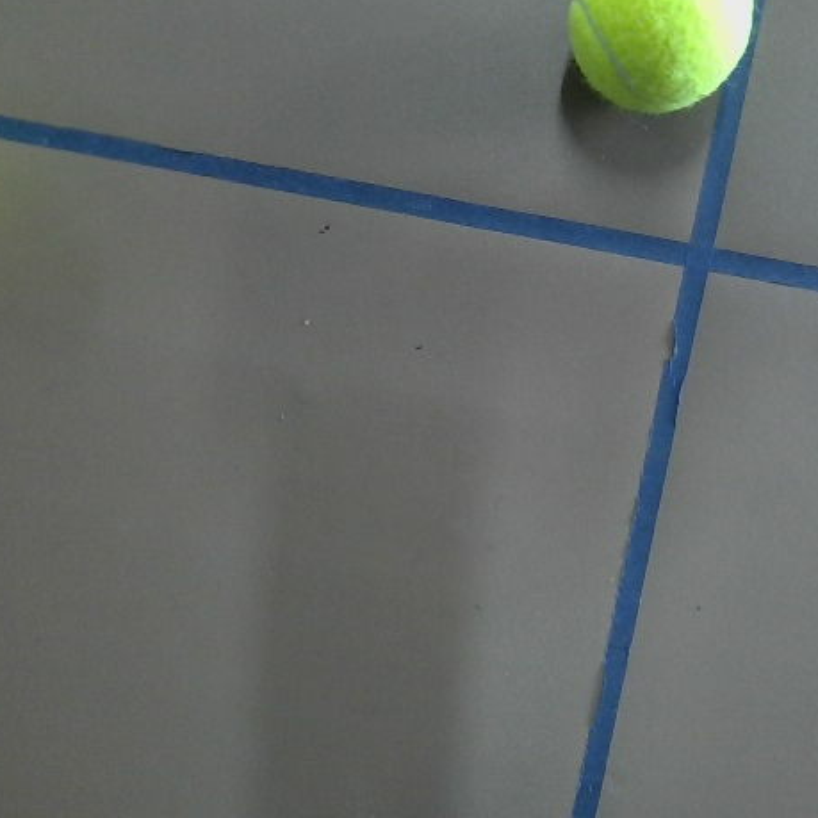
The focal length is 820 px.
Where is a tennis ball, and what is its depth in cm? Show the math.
Pixel: (656, 29)
Endpoints: (571, 38), (749, 38)
Span in the image = 749 − 571 = 178 px
Actual span ≈ 6.5 cm
Depth = focal length × actual span ÷ span in the image = 820 × 6.5 ÷ 178 = 29.9 cm
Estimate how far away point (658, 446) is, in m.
0.352
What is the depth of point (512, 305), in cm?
35.3
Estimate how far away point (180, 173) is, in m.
0.358
